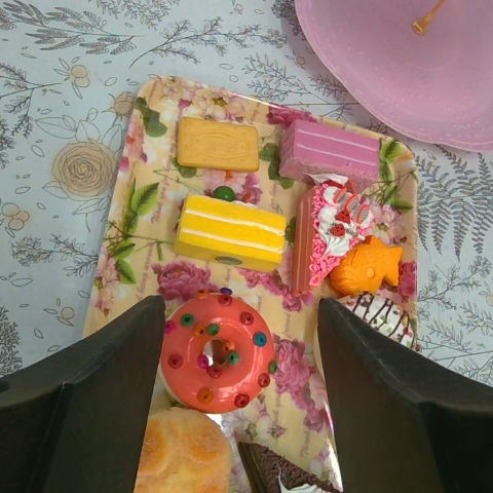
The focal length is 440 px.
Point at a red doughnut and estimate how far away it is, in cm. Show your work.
Position in the image: (215, 379)
Edges: (172, 395), (258, 314)
Size in the image = sqrt((258 - 172)^2 + (395 - 314)^2) = 118 px
Real size: about 6.4 cm
Depth = focal length * real size / size in the image = 440 * 6.4 / 118 = 23.9 cm
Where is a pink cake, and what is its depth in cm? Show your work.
Position in the image: (324, 149)
Edges: (281, 146), (376, 166)
Size in the image = sqrt((376 - 281)^2 + (166 - 146)^2) = 97 px
Real size: about 6.9 cm
Depth = focal length * real size / size in the image = 440 * 6.9 / 97 = 31.3 cm
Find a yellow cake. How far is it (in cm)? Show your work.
Position in the image: (229, 233)
Edges: (179, 222), (284, 244)
Size in the image = sqrt((284 - 179)^2 + (244 - 222)^2) = 107 px
Real size: about 6.4 cm
Depth = focal length * real size / size in the image = 440 * 6.4 / 107 = 26.3 cm
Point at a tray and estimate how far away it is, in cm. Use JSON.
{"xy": [280, 421], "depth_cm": 27.3}
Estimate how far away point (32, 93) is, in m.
0.285
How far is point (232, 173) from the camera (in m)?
0.306
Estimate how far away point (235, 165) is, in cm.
29.9
